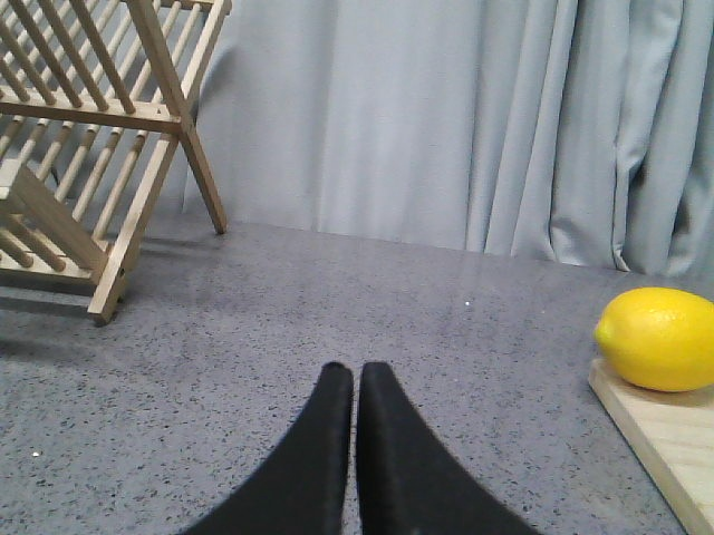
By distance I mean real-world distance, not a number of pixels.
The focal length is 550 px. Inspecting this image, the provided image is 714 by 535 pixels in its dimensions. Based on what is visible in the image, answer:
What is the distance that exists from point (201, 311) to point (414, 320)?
17.8 cm

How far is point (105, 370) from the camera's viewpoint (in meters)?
0.343

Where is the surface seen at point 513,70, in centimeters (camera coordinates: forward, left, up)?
(65.8, -18.6, 20.8)

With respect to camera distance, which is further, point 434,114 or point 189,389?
point 434,114

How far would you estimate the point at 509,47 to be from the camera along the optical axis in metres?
0.660

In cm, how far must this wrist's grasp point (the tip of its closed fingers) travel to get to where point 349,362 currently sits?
27.3

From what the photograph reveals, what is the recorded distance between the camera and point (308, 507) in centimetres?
6.6

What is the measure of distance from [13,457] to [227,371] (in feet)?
0.408

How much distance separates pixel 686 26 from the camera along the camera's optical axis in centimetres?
61.9

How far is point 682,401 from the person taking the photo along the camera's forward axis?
345 millimetres

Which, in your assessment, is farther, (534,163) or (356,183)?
(356,183)

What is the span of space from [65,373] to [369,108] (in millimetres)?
488

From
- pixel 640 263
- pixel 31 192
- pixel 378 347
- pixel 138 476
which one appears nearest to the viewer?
pixel 138 476

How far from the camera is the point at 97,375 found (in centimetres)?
33.7

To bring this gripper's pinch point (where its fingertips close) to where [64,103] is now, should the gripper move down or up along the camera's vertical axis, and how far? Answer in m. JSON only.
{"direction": "up", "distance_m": 0.153}

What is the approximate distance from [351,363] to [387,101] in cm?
41.2

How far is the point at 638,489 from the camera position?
0.287 m

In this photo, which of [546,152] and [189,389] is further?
[546,152]

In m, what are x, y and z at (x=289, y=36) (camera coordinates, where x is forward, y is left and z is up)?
(0.662, 0.081, 0.250)

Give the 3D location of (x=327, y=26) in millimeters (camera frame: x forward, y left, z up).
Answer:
(677, 37, 268)

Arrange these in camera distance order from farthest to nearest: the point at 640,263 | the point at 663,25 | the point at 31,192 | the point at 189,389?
the point at 640,263 → the point at 663,25 → the point at 189,389 → the point at 31,192

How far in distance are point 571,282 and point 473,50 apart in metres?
0.298

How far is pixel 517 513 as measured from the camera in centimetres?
26.1

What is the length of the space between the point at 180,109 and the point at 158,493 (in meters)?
0.318

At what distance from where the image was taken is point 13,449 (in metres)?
0.266

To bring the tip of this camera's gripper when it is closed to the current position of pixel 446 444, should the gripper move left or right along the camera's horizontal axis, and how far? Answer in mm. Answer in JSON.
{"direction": "right", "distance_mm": 50}

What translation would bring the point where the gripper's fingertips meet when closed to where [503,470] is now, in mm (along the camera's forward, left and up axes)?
(174, -77, -85)
